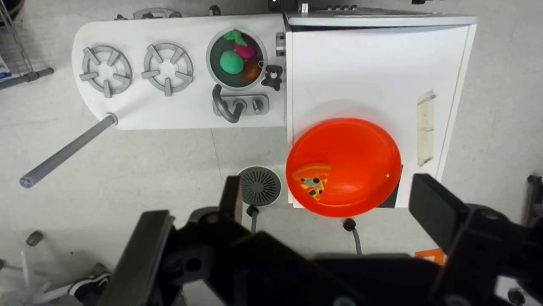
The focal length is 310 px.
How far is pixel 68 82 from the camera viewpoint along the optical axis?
1.330 metres

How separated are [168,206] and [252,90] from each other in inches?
38.32

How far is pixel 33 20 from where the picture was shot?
1.230 metres

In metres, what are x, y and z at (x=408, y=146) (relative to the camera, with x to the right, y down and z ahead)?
(0.220, -0.010, 0.497)

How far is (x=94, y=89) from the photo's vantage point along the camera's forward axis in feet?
2.849

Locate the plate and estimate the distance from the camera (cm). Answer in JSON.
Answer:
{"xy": [356, 157], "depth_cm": 50.8}

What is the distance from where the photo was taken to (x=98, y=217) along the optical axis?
164.0 cm

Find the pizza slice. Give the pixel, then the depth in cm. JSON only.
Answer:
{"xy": [312, 180], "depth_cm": 51.8}

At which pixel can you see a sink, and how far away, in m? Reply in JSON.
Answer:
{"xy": [210, 64], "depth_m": 0.829}

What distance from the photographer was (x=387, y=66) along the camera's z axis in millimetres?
446

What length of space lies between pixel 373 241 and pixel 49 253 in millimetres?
1810

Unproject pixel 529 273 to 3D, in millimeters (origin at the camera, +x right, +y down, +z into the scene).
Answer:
(93, 43, 112)

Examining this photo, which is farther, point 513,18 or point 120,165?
point 120,165

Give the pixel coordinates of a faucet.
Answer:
(228, 106)

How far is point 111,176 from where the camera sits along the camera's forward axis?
4.994 ft

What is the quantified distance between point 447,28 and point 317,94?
19.2 centimetres

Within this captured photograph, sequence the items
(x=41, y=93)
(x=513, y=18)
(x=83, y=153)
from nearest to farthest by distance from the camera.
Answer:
1. (x=513, y=18)
2. (x=41, y=93)
3. (x=83, y=153)

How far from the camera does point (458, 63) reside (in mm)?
440

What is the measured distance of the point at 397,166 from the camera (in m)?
0.491

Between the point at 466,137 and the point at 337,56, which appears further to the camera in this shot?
the point at 466,137

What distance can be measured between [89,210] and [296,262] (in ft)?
5.993
